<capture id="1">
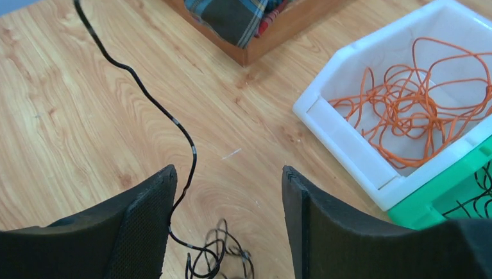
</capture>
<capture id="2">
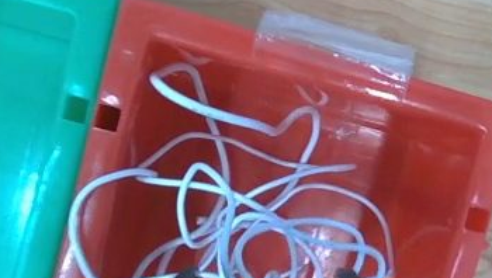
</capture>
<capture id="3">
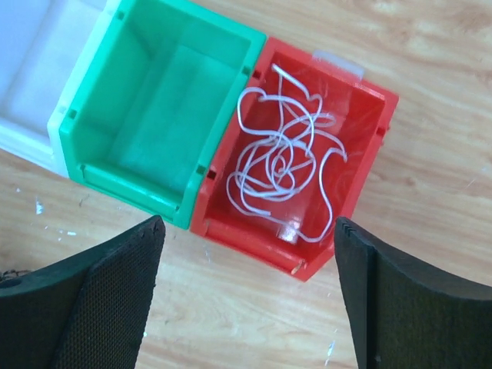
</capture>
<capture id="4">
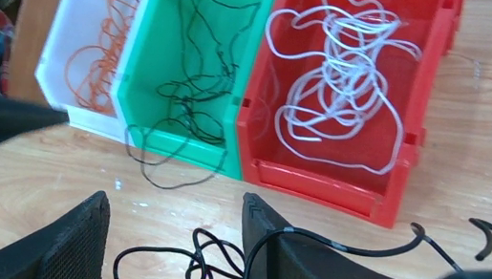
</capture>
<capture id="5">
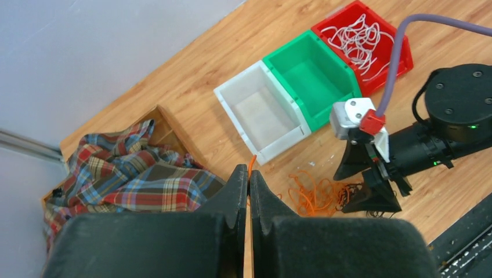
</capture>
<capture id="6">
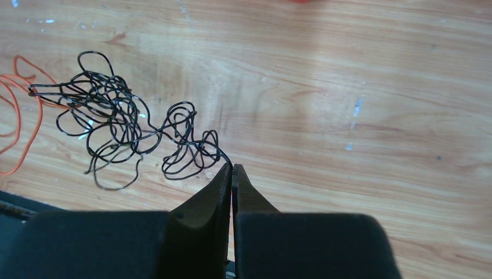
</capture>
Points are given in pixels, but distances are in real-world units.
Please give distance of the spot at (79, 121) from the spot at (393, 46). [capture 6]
29.5cm
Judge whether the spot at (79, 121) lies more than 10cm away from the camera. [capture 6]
yep
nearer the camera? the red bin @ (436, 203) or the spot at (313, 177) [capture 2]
the red bin @ (436, 203)
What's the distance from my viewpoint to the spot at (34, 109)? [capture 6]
27.0cm
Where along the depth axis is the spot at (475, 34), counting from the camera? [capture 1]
25.4cm
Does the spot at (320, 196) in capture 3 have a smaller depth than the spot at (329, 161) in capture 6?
nope
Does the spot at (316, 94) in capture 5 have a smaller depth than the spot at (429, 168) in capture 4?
nope
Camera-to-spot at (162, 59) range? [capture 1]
34.0cm
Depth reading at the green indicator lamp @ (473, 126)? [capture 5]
21.5cm
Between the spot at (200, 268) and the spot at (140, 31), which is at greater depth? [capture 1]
the spot at (140, 31)
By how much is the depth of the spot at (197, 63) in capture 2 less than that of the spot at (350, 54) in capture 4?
11.7cm
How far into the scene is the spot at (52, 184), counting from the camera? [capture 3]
34.7cm
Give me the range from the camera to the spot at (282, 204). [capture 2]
24.5cm
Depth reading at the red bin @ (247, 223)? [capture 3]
33.0cm
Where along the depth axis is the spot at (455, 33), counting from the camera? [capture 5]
52.8cm
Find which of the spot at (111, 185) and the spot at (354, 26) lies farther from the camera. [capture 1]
the spot at (354, 26)
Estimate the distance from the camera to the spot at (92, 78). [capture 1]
32.7cm
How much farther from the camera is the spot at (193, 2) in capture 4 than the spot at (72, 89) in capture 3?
13.8cm
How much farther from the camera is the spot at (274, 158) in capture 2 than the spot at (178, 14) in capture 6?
3.6cm
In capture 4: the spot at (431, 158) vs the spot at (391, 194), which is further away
the spot at (431, 158)
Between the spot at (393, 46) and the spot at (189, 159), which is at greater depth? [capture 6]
the spot at (189, 159)
